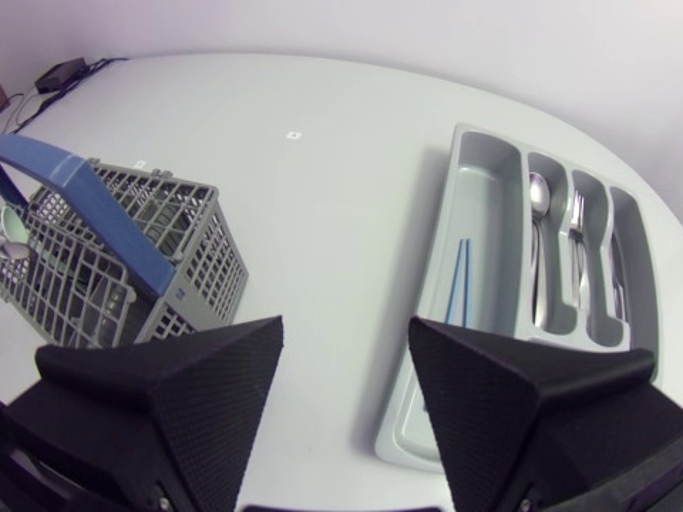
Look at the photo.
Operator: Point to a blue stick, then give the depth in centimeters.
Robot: (454,282), 30 centimetres
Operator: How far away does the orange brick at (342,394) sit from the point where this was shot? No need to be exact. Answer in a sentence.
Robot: I can't answer that: there isn't an orange brick in the photo.
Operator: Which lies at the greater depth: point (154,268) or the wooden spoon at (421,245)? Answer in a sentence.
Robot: I can't spot any wooden spoon.
